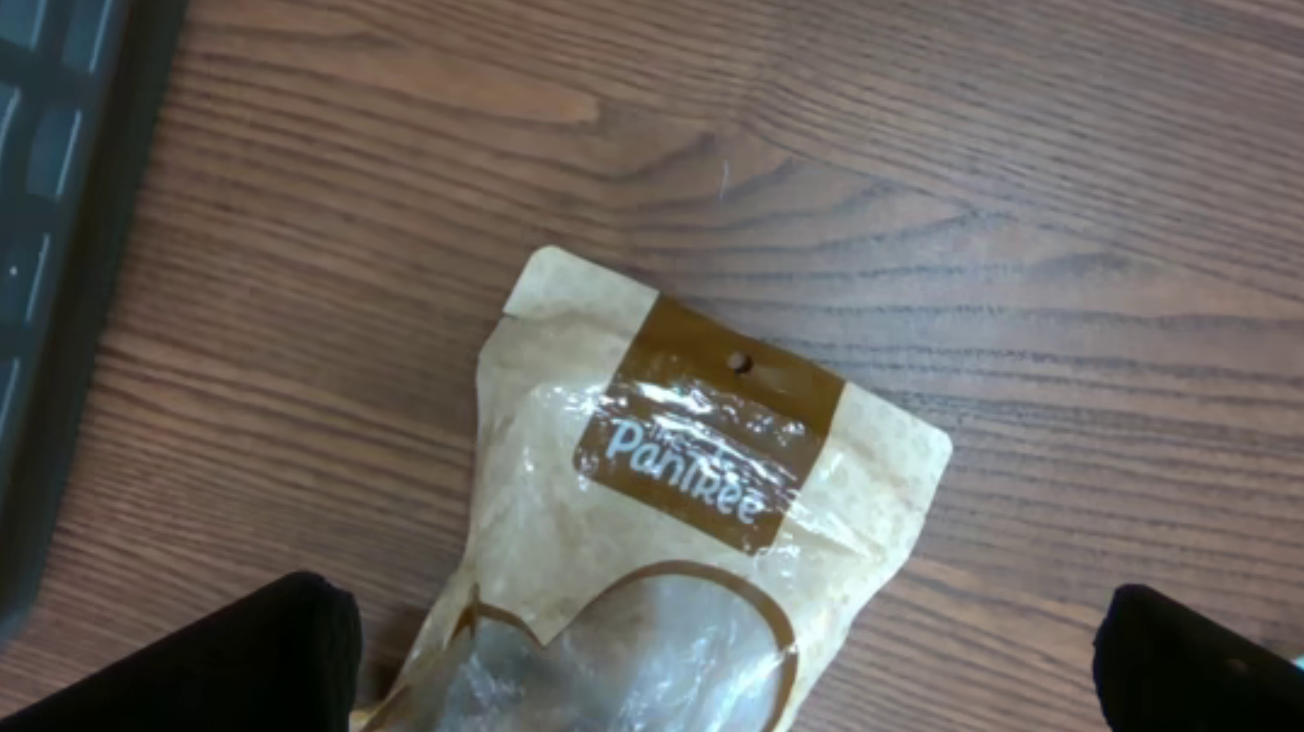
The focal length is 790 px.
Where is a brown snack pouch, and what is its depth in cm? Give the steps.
Location: (706, 485)
Edges: (474, 519), (825, 664)
Span in the image = sqrt((825 - 474)^2 + (664 - 519)^2) = 380 px
Actual span: about 12.6 cm
Depth = focal length * actual span / span in the image = 790 * 12.6 / 380 = 26.2 cm
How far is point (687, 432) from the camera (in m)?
0.249
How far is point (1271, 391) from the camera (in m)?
0.268
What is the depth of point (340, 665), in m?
0.100
